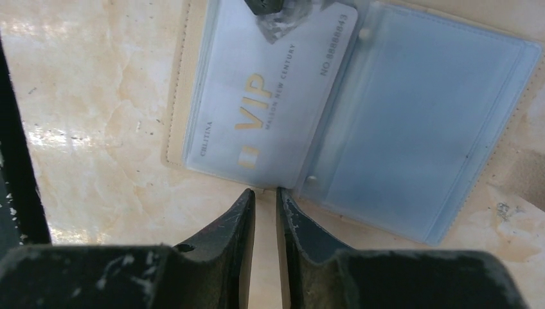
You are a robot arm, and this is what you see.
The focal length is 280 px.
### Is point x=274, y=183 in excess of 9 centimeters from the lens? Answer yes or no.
Yes

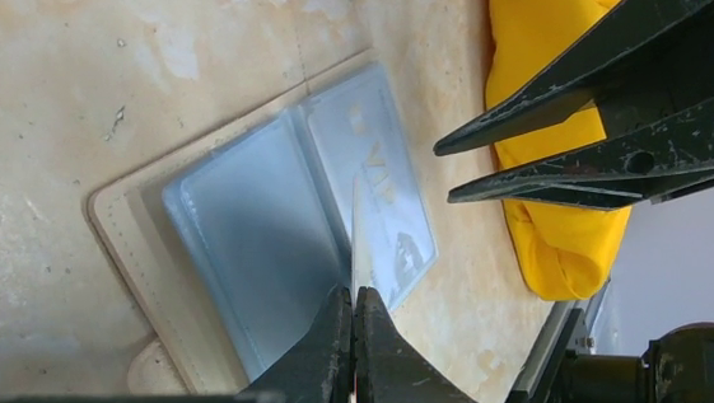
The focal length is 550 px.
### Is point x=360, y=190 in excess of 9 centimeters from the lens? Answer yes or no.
Yes

